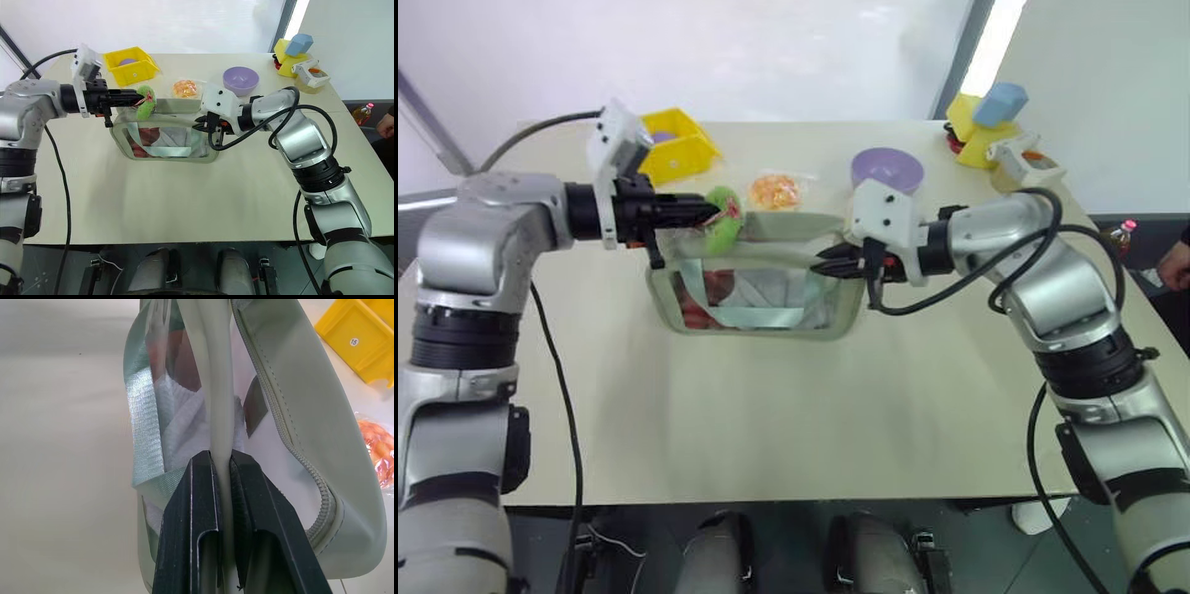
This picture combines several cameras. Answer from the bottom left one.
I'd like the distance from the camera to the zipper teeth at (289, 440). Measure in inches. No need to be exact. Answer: 4in
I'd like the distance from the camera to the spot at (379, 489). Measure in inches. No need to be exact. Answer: 4in
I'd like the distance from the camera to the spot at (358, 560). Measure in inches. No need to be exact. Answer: 3in
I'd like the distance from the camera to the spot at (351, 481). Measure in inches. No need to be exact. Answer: 4in
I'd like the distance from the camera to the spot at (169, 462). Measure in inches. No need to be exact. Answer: 5in
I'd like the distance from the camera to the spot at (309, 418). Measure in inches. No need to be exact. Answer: 4in
